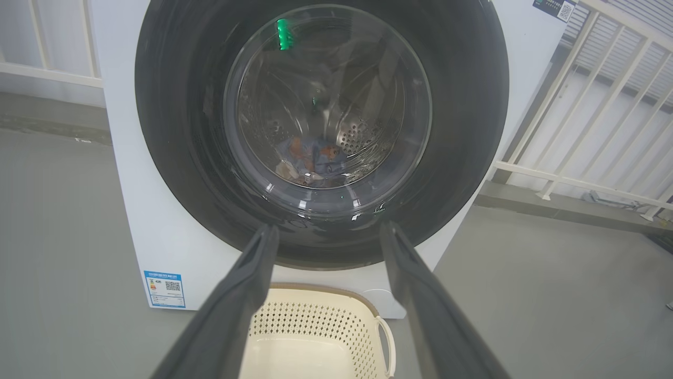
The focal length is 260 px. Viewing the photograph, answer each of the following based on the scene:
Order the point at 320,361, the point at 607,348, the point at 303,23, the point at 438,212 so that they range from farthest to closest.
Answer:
the point at 607,348 → the point at 320,361 → the point at 438,212 → the point at 303,23

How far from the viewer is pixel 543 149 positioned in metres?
1.261

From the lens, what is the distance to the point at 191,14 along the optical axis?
0.250 m

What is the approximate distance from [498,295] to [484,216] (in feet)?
1.745

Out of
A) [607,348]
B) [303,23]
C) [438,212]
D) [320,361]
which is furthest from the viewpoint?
[607,348]

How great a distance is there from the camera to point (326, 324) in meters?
0.532

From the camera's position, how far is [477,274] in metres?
0.838

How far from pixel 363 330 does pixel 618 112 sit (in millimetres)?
1585

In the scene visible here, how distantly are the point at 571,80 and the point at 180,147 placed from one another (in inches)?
60.54

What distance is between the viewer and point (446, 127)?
0.346m

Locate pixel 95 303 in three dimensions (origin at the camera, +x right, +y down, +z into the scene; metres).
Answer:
(-0.492, 0.245, 0.501)

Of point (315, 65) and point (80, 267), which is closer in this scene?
point (315, 65)

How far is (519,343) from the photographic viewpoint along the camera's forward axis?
2.081ft

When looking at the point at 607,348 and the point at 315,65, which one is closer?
the point at 315,65

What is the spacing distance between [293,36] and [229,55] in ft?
0.261

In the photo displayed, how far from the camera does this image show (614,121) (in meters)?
1.175

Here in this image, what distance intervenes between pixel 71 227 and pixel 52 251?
0.088 metres

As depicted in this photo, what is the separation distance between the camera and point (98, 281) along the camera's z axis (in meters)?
0.541

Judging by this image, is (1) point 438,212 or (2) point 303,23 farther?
(1) point 438,212

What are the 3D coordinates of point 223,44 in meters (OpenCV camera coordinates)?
(-0.127, -0.157, 0.285)

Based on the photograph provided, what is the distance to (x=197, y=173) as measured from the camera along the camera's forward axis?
0.339 metres

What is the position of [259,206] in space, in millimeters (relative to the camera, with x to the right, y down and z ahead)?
(-114, 34, 386)

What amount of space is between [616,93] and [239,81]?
163.9 cm
